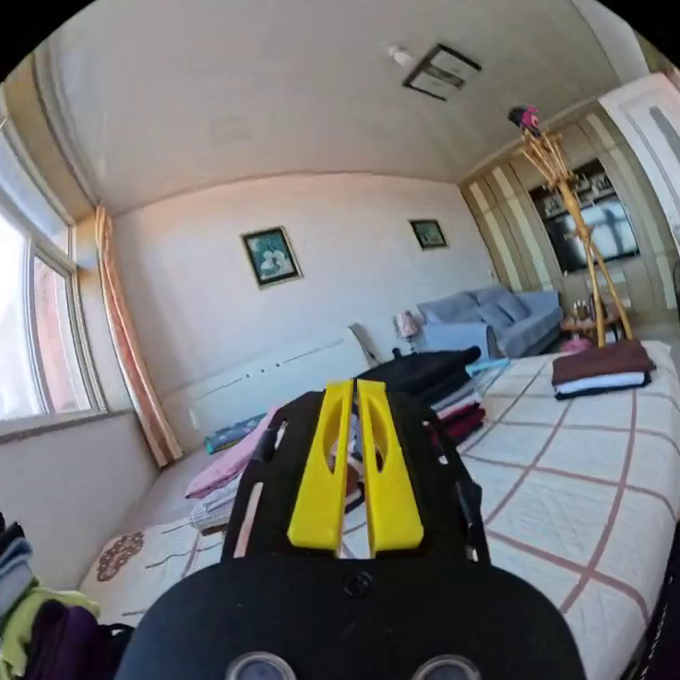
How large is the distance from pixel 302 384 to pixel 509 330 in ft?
7.135

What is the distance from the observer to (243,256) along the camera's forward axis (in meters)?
2.404

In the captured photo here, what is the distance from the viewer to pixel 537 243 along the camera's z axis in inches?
118.59

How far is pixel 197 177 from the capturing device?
219.6 cm

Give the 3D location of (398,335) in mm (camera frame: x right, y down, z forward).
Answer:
(624, -59, 2776)

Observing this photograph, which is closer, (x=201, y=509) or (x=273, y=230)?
(x=201, y=509)

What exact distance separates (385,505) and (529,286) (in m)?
4.387

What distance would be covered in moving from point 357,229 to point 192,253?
1.774 metres

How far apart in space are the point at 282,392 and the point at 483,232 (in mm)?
3873

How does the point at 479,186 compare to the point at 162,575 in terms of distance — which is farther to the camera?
the point at 479,186

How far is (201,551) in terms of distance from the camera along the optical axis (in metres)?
0.501

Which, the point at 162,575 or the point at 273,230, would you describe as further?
the point at 273,230

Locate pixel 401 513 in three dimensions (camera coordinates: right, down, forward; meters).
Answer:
(0.017, 0.047, 0.059)

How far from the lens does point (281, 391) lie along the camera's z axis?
2231 millimetres

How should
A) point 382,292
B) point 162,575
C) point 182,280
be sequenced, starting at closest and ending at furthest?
point 162,575 < point 182,280 < point 382,292

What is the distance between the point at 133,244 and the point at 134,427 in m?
1.775

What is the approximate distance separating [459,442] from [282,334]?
199.0 centimetres

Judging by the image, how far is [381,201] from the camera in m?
3.127

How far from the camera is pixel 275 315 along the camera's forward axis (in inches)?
94.43

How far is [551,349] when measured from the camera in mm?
2385

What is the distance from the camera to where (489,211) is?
137.82 inches

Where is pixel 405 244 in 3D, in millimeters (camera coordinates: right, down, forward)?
(793, -1205, 3093)

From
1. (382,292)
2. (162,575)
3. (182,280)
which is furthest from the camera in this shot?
(382,292)
